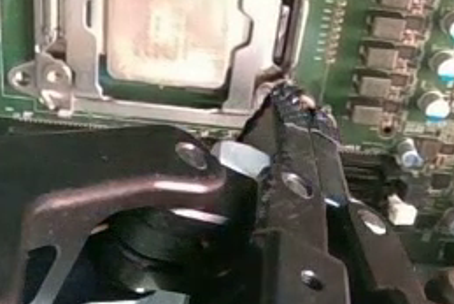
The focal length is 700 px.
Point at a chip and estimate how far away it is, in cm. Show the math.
Position in the image: (177, 25)
Edge pixels: (105, 14), (245, 21)
Size in the image = sqrt((245 - 105)^2 + (21 - 14)^2) = 140 px
True size ≈ 4.3 cm
Depth = focal length * true size / size in the image = 700 * 4.3 / 140 = 21.5 cm
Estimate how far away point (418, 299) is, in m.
0.10
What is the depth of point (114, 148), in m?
0.10
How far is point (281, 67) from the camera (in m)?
0.23
